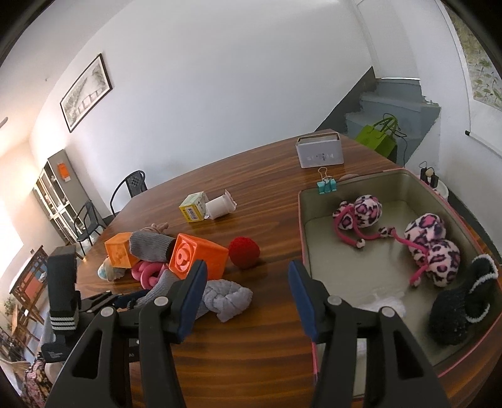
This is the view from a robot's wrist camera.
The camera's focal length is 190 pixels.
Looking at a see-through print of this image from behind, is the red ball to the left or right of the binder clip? Right
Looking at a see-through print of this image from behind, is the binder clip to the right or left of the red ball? Left
